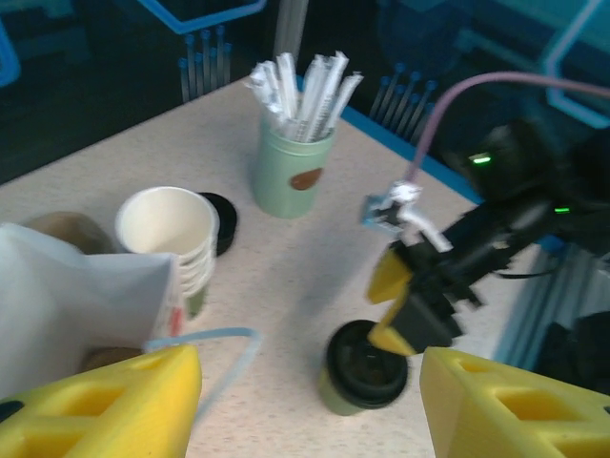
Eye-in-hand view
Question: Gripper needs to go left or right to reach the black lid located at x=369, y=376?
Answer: right

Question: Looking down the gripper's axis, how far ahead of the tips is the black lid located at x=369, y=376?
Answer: 186 millimeters

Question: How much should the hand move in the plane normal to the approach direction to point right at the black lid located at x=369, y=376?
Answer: right 57 millimeters; down 216 millimeters

